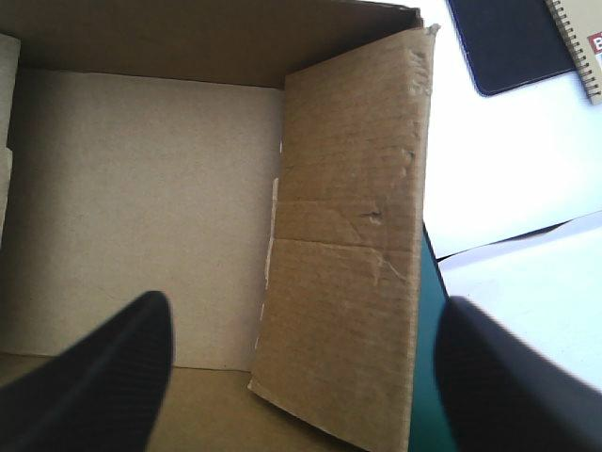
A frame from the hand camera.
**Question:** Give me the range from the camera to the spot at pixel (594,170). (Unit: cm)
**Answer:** 48.7 cm.

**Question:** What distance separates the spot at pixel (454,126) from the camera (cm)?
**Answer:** 49.8 cm.

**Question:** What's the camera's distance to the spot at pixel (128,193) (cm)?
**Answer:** 29.2 cm.

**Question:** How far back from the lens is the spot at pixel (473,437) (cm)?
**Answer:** 9.9 cm.

